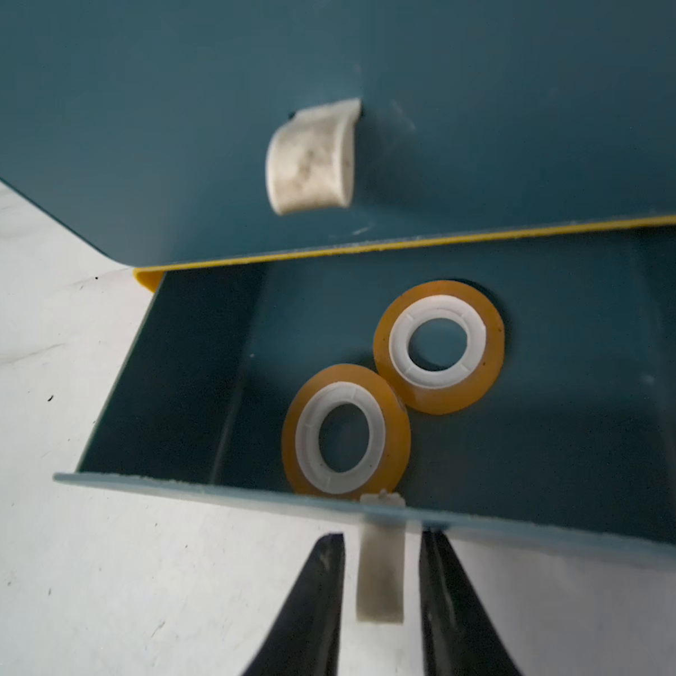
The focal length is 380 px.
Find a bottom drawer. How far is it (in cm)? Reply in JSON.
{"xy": [645, 442], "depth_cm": 13.1}
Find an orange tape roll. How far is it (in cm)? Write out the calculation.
Pixel: (438, 392)
Endpoints: (399, 296), (484, 394)
Apparent size = sqrt((484 - 399)^2 + (394 - 296)^2) = 130 px
Physical size: about 5.3 cm
Depth = focal length * physical size / apparent size = 380 * 5.3 / 130 = 15.5 cm
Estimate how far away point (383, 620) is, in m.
0.09
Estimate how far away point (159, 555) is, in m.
0.17
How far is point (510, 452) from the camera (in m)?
0.14
